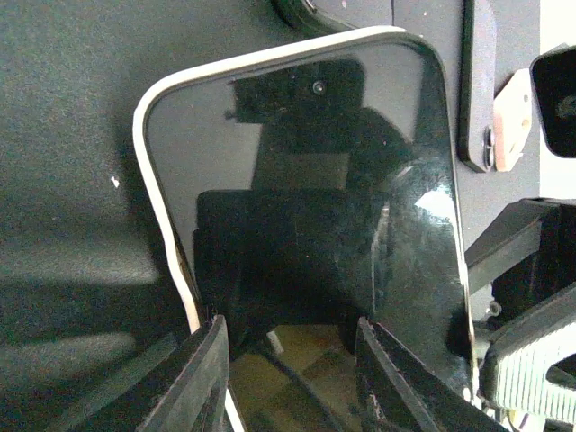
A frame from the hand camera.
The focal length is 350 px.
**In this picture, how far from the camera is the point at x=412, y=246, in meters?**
about 0.105 meters

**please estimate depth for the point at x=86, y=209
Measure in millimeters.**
about 81 millimeters

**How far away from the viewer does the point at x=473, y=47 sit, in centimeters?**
about 27.5 centimeters

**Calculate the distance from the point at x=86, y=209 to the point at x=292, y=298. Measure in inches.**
about 2.2 inches

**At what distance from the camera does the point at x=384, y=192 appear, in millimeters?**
about 101 millimeters

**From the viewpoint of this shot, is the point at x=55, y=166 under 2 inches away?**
no

